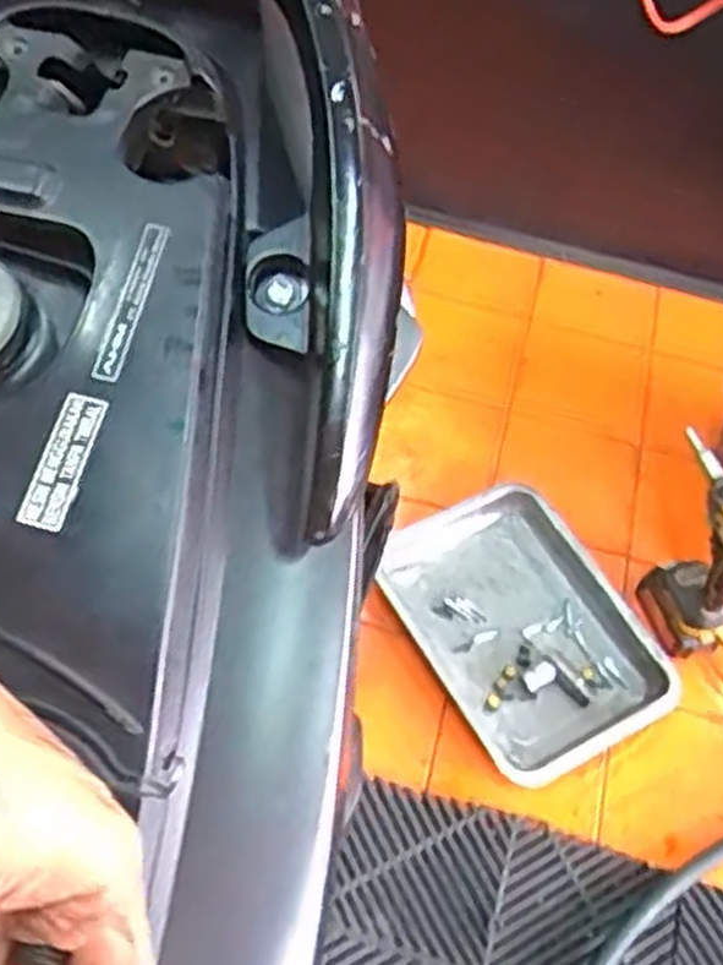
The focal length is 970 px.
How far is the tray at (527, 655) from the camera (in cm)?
123.5
